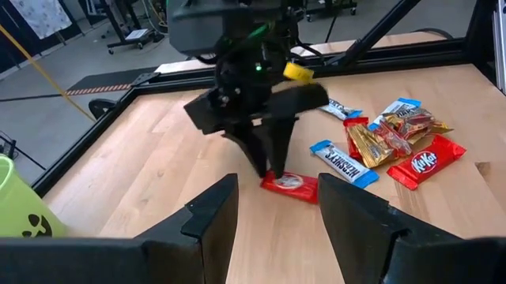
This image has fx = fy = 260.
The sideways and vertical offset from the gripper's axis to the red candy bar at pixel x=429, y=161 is 20.3 cm to the right and 7.0 cm down.
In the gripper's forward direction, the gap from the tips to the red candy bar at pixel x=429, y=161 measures 18.9 cm.
